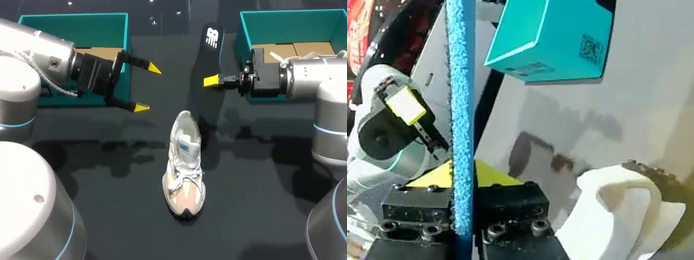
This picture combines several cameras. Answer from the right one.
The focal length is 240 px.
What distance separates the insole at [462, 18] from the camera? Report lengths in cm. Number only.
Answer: 5.5
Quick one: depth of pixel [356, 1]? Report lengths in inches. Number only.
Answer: 176.1
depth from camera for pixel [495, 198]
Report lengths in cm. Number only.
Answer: 8.5
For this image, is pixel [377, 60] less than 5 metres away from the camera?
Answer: yes
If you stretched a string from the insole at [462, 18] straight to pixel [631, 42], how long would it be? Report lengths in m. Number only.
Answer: 0.366
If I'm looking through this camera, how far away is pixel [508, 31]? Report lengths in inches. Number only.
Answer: 26.8
